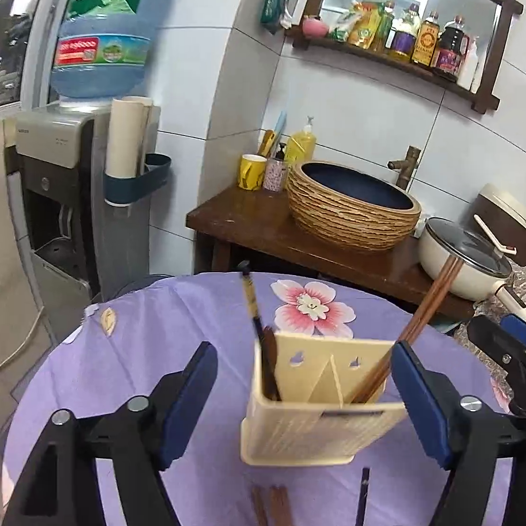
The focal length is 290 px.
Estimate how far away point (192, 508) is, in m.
0.199
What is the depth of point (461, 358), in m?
0.472
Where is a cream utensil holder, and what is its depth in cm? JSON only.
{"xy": [312, 429], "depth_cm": 20.9}
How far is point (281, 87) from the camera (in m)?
0.902
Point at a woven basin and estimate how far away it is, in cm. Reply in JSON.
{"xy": [338, 204], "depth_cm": 64.1}
